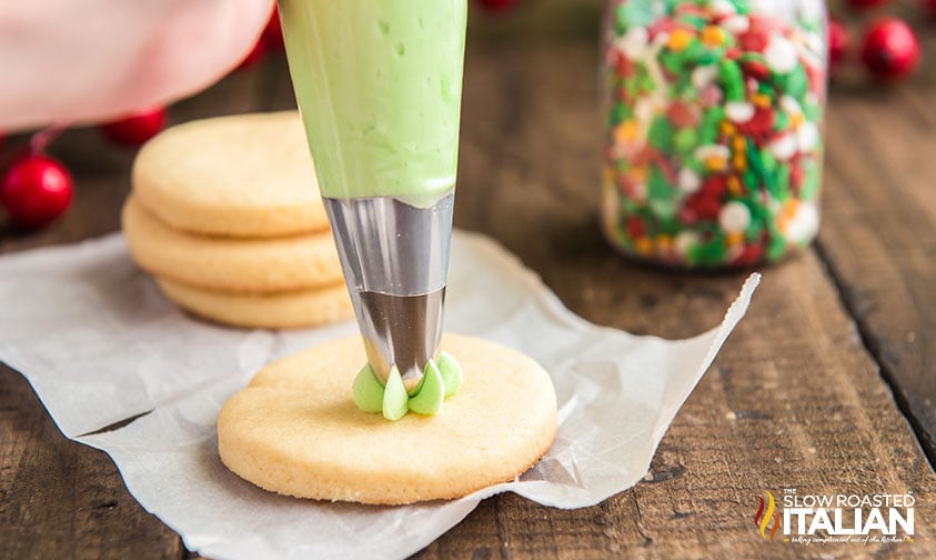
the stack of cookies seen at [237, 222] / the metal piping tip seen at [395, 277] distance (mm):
81
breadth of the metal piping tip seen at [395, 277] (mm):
19
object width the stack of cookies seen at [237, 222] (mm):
57
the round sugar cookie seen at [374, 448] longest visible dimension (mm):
63
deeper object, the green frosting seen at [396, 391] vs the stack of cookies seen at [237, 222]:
stack of cookies
